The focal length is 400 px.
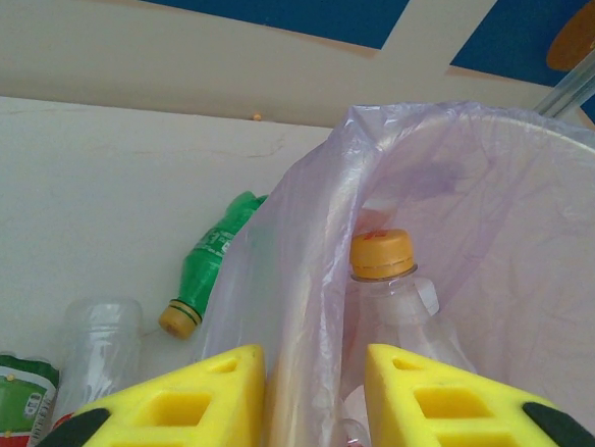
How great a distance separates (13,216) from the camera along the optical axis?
1.219ft

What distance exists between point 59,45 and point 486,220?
17.70 inches

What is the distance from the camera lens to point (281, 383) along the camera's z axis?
0.082 meters

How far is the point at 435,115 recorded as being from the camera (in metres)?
0.159

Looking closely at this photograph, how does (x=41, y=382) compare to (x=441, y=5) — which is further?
(x=441, y=5)

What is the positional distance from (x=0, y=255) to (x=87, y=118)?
0.183 metres

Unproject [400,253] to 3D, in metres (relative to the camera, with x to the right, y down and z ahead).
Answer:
(0.049, 0.014, 0.188)

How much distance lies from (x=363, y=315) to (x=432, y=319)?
0.110 feet

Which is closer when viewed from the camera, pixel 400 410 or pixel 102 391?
pixel 400 410

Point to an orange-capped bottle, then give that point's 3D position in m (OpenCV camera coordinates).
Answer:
(384, 267), at (0.041, 0.021, 0.187)

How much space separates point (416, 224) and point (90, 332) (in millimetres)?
242

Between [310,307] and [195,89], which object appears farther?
[195,89]

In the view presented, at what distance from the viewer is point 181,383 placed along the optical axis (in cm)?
7.3

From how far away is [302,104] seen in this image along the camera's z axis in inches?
22.81

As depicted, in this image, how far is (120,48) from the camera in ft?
1.448

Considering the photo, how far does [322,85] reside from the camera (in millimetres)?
559

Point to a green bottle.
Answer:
(218, 252)

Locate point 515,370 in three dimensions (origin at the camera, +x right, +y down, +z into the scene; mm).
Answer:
(145, 98, 263)

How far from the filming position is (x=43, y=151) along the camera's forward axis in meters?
0.417
